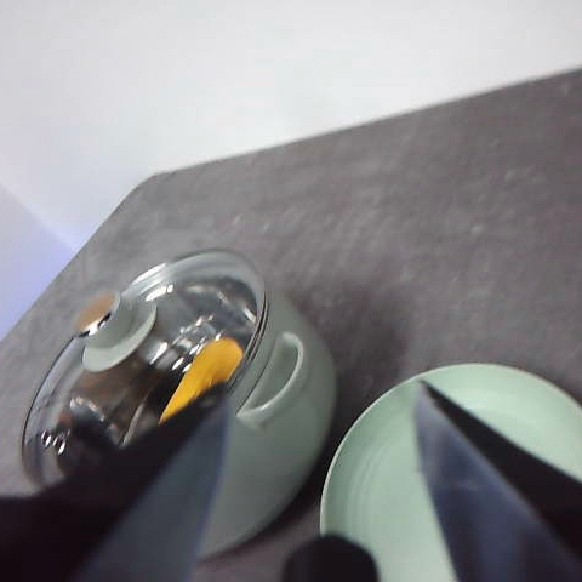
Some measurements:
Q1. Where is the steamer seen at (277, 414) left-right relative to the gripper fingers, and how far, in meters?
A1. Estimate: 0.031 meters left.

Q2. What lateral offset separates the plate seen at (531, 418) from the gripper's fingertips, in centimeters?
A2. About 14.7 centimeters right, I think.

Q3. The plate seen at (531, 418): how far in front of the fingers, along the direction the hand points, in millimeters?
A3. Something like 211 millimeters.

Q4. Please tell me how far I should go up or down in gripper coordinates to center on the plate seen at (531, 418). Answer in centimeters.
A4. It's 15.2 centimeters down.

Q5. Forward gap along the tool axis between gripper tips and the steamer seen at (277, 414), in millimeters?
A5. About 204 millimeters.

